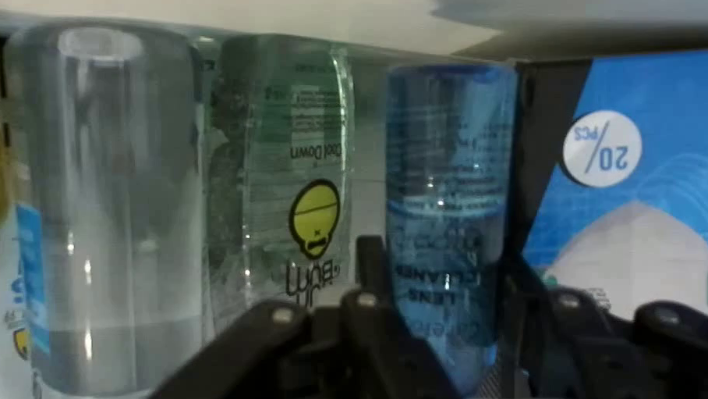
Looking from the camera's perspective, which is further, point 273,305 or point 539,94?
point 539,94

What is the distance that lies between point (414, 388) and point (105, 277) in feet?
0.45

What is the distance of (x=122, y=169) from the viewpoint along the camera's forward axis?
185 millimetres

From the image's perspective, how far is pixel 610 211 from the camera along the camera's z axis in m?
0.18

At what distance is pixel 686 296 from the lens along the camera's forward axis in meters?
0.18

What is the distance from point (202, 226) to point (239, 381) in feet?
0.41

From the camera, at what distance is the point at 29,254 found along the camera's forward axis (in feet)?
0.62

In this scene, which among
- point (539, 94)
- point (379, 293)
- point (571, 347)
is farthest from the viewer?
point (539, 94)

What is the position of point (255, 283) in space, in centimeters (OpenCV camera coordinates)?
(-3.8, 3.2, 22.0)

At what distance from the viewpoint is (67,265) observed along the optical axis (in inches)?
7.30

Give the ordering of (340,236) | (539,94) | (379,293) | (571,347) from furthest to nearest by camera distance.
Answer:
(340,236), (539,94), (379,293), (571,347)

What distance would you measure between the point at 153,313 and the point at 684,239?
17.6cm

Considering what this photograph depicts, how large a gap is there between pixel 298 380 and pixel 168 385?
2.9 centimetres

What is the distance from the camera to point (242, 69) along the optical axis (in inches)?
8.27

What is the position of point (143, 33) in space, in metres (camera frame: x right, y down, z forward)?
(-0.068, -0.053, 0.181)

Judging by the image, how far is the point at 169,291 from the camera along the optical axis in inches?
7.92

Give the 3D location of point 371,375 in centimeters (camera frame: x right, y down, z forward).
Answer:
(0.3, 3.0, 9.6)

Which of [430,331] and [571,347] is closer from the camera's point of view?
[571,347]

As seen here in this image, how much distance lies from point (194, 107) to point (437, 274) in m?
0.11

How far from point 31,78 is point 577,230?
181 millimetres

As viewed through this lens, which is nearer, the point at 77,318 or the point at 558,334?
the point at 558,334

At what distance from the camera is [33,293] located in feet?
0.63

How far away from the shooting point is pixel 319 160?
0.763 feet
